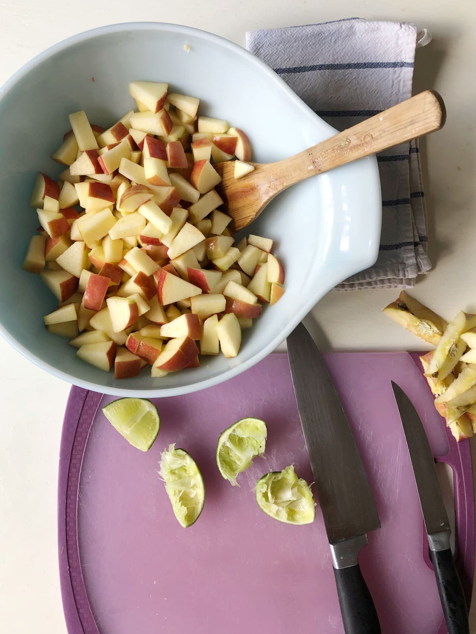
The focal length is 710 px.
The lime wedge at pixel [183, 485] measures 1.2 inches across.
In reality, between the striped kitchen towel and the lime wedge at pixel [183, 485], the bigger object is the striped kitchen towel.
The estimated distance from the lime wedge at pixel [183, 485] to the striped kitchen towel at pixel [349, 98] is 12.7 inches.
